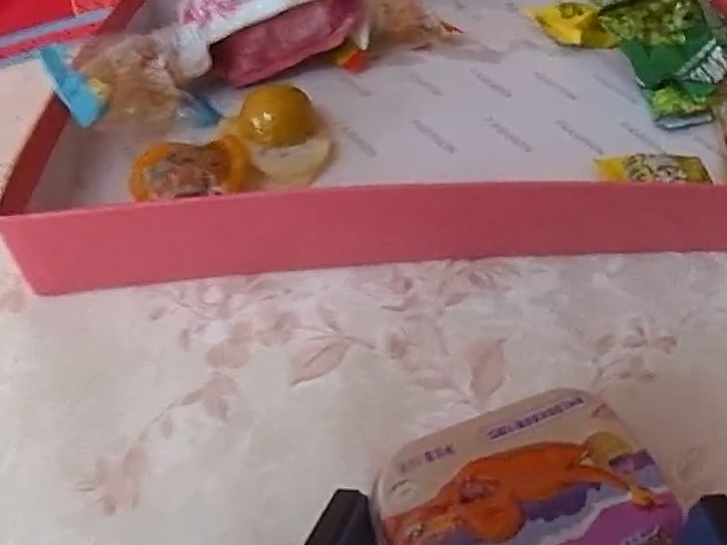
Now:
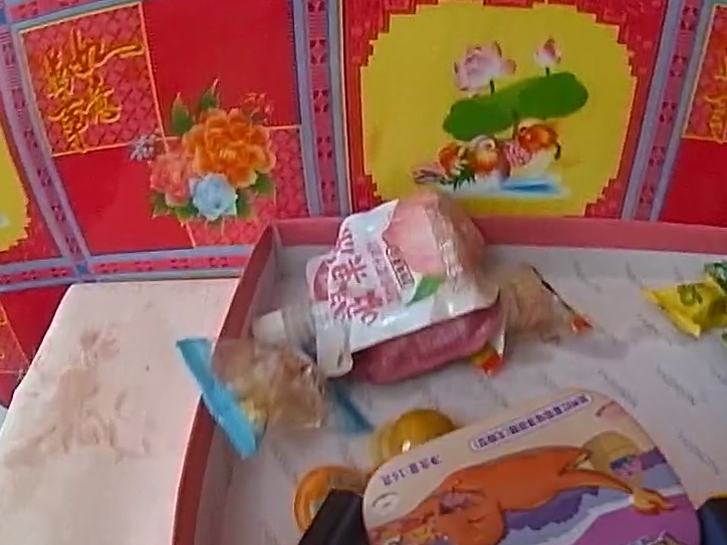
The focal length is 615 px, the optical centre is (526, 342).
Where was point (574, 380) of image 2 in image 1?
[443, 76]
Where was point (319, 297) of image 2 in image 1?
[187, 21]
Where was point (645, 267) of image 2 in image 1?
out of view
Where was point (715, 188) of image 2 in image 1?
out of view
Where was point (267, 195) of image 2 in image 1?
out of view
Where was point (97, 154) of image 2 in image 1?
out of view
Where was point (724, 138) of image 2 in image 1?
out of view
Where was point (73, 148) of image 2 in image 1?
out of view
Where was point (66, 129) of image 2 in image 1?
out of view
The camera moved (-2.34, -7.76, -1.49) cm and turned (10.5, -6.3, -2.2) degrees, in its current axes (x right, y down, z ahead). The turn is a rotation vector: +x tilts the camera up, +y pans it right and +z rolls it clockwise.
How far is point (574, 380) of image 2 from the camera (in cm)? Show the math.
Match in image 1: (443, 76)
Lens distortion: too large to triangulate
Estimated depth ≈ 25.4 cm
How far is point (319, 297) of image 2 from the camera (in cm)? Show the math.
Match in image 1: (187, 21)
Lens distortion: too large to triangulate
Estimated depth ≈ 24.6 cm
